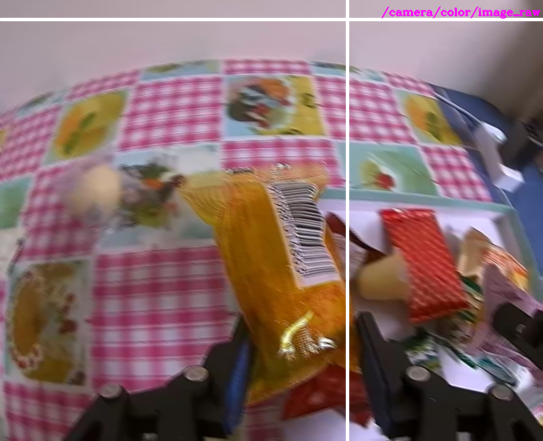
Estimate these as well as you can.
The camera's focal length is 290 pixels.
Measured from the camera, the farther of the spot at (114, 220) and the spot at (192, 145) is the spot at (192, 145).
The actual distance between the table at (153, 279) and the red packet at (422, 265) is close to 22.5 centimeters.
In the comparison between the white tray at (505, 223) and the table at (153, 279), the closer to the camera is the table.
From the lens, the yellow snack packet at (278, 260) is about 9.9 centimeters away.
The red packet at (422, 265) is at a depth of 21.9 centimeters.
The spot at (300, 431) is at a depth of 16.7 centimeters.
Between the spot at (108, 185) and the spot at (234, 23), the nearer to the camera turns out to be the spot at (108, 185).
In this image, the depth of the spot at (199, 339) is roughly 20.2 centimeters.
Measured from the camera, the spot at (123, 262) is 22.8 centimeters away.
